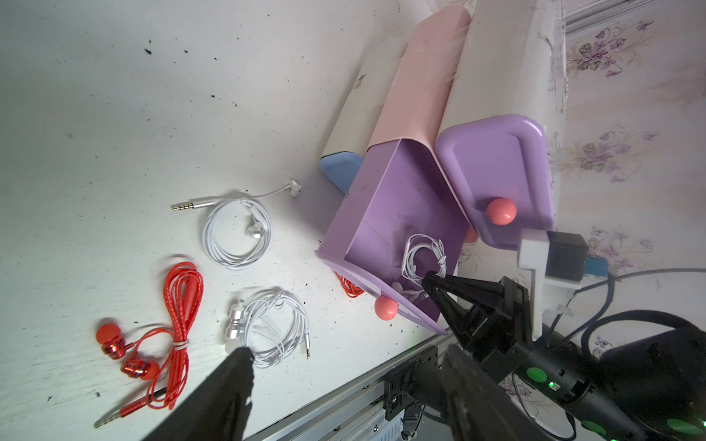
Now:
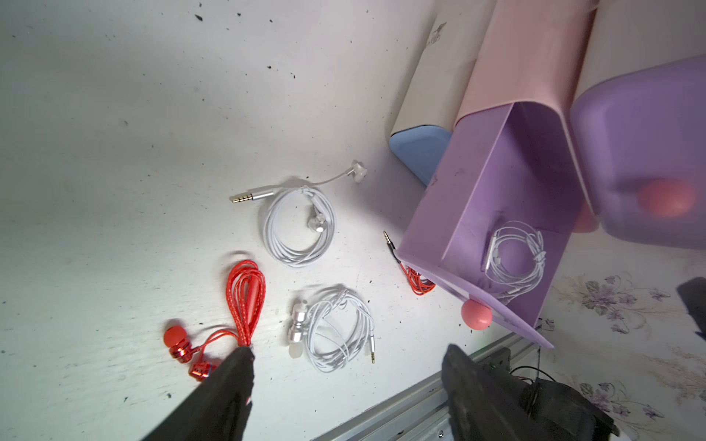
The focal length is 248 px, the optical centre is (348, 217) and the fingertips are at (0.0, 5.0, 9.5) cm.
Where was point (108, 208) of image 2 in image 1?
[46, 212]
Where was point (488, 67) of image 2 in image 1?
[389, 112]
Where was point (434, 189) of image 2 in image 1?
[346, 201]
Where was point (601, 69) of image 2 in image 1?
[450, 119]
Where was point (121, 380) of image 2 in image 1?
[46, 379]
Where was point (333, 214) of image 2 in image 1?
[270, 223]
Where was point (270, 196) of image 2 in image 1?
[210, 205]
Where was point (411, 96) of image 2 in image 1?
[337, 128]
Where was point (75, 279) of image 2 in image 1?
[4, 278]
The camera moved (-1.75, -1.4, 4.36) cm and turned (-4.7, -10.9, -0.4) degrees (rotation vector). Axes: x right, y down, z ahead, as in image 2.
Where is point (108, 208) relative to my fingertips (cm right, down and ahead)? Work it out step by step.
In image 1: (46, 212)
Lens distortion: small
With the camera's turn undone = (46, 212) rotated by (4.7, 10.9, 0.4) degrees = (141, 193)
Disparity in x = 141 − 108 = 33 px
Pixels from centre = 141 − 348 = -207 px
Depth = (focal length × move right − pixels from centre × move ahead) / disparity = (248 × (-1.75) − (-207) × 4.36) / 33 = (-434 − (-902.52)) / 33 = 468.52 / 33 = 14.2 cm
Right of the camera = (x − centre x) × depth / focal length = (108 − 348) × 14.2 / 248 = -13.7 cm
Down from the camera = (y − centre y) × depth / focal length = (208 − 217) × 14.2 / 248 = -0.5 cm
Offset = (right, down, depth) − fingertips = (-13.7, -0.5, 14.2) − (0.0, 5.0, 9.5) = (-13.7, -5.5, 4.7) cm
If I closed now, would that point be between the fingertips? no
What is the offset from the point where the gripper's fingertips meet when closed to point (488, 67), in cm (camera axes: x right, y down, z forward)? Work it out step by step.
In image 1: (389, 112)
Lens distortion: small
With the camera's turn undone = (389, 112) rotated by (4.7, 10.9, 0.4) degrees = (443, 81)
Disparity in x = 443 − 488 = -45 px
Pixels from centre = 443 − 348 = 95 px
Depth = (focal length × move right − pixels from centre × move ahead) / disparity = (248 × (-1.75) − 95 × 4.36) / (-45) = (-434 − 414.2) / (-45) = -848.2 / (-45) = 18.8 cm
Right of the camera ≈ 10.7 cm
Down from the camera ≈ -10.7 cm
Offset = (right, down, depth) − fingertips = (10.7, -10.7, 18.8) − (0.0, 5.0, 9.5) = (10.7, -15.7, 9.3) cm
If I closed now, would that point be between the fingertips? no
